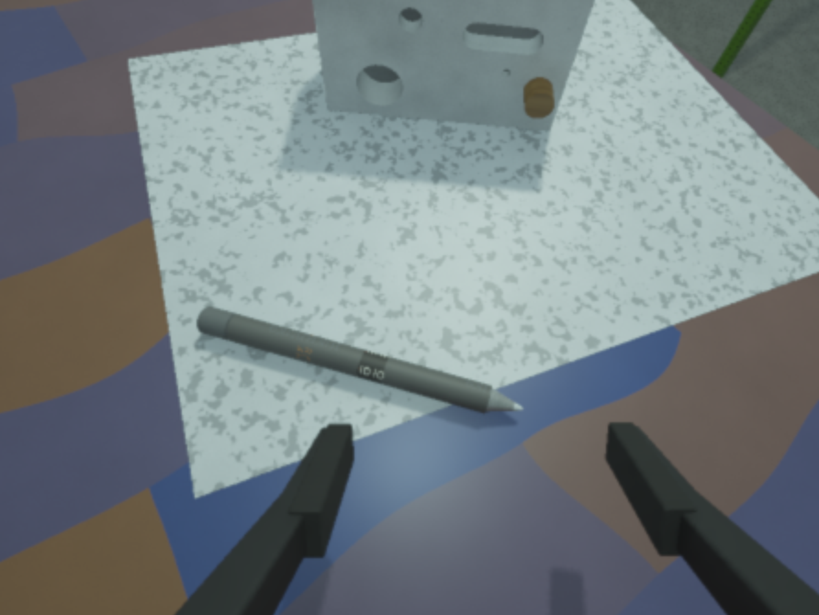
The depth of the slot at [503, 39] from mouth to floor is 1 centimetre.
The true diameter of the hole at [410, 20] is 1 centimetre.
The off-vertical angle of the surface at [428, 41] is 0°.
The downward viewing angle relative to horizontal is 61°.
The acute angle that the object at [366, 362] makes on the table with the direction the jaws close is 15°.
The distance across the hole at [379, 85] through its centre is 2 centimetres.
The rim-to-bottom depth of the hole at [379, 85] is 2 centimetres.
